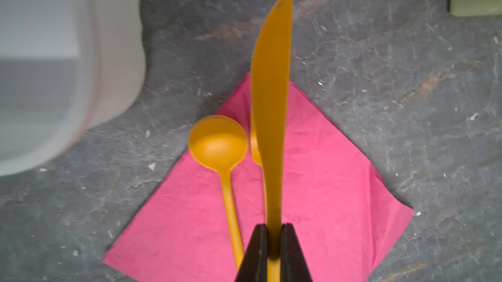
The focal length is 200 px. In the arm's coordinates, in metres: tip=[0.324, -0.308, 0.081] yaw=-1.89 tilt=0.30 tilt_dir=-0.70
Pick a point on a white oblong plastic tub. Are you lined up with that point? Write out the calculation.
White oblong plastic tub: pixel (66, 61)
Going straight down, the gripper lands at: (270, 238)
Offset right in the picture: about -0.129 m
Offset up in the picture: about 0.083 m
Picture right, in the arm's axes = (cos(yaw), sin(yaw)) = (cos(-1.89), sin(-1.89)) = (-0.314, -0.949)
Picture up, in the arm's axes = (-sin(yaw), cos(yaw)) = (0.949, -0.314)
Move = offset right * picture right + offset up * picture up = -0.129 * (-0.314, -0.949) + 0.083 * (0.949, -0.314) = (0.119, 0.096) m
Goal = tip + move = (0.324, -0.308) + (0.119, 0.096) = (0.443, -0.212) m
Length of the move = sqrt(0.119^2 + 0.096^2) = 0.153 m
Lined up (within 0.02 m)? 0.153 >= 0.02, so no
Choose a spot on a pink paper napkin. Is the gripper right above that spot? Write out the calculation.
Pink paper napkin: pixel (172, 250)
Going straight down, the gripper lands at: (270, 238)
Offset right in the picture: about -0.075 m
Offset up in the picture: about -0.060 m
Picture right, in the arm's axes = (cos(yaw), sin(yaw)) = (cos(-1.89), sin(-1.89)) = (-0.314, -0.949)
Picture up, in the arm's axes = (-sin(yaw), cos(yaw)) = (0.949, -0.314)
Move = offset right * picture right + offset up * picture up = -0.075 * (-0.314, -0.949) + (-0.060) * (0.949, -0.314) = (-0.033, 0.090) m
Goal = tip + move = (0.324, -0.308) + (-0.033, 0.090) = (0.291, -0.218) m
Length of the move = sqrt((-0.033)^2 + 0.090^2) = 0.096 m
Lined up (within 0.02 m)? 0.096 >= 0.02, so no
